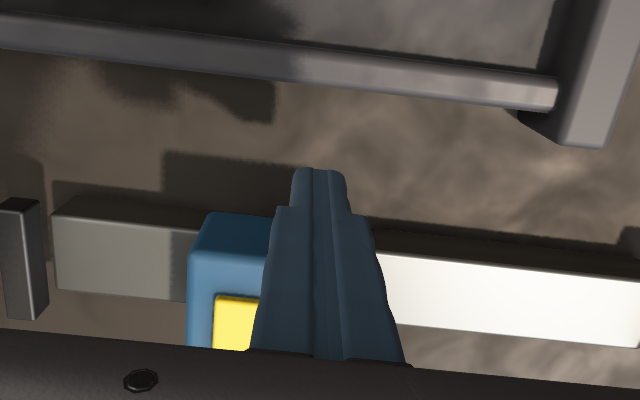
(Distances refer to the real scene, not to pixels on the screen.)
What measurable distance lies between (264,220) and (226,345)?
0.07m

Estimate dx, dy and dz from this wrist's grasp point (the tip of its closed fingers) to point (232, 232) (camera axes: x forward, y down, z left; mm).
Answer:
(30, 18, 42)

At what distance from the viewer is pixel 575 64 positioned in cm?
21.8

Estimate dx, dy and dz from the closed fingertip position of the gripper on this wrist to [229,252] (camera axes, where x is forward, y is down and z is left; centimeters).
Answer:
(1.2, 2.6, 4.0)

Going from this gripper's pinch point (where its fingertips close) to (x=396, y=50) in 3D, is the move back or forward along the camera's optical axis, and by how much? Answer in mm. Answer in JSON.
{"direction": "forward", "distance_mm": 25}

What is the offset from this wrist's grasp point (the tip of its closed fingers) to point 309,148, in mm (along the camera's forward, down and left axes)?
(75, -28, 5)

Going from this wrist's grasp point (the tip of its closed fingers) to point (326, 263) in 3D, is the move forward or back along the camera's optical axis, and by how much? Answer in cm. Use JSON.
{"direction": "back", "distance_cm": 7.9}

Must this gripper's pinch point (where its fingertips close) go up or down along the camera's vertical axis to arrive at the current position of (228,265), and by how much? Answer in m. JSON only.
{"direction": "down", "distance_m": 0.032}

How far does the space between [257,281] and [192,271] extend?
30 mm

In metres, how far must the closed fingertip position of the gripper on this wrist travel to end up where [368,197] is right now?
0.09

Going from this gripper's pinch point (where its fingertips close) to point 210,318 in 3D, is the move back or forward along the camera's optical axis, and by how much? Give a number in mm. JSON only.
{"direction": "forward", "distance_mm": 21}

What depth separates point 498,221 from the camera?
11.90 inches

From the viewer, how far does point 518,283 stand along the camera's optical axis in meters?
0.28

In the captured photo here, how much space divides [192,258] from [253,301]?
3.4cm

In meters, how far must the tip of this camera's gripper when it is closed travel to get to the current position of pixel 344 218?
0.05

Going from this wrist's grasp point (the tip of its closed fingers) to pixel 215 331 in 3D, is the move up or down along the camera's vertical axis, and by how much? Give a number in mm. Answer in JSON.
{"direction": "down", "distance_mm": 64}

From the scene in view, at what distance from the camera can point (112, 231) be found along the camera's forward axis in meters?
0.27

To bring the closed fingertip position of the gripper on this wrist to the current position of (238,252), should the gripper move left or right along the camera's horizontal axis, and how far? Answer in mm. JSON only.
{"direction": "left", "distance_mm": 36}

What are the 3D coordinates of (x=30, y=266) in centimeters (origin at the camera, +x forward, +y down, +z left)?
(25.6, 3.5, 15.4)

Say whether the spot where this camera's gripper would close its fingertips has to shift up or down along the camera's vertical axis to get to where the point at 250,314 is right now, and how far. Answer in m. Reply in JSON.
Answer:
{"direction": "down", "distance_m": 0.055}
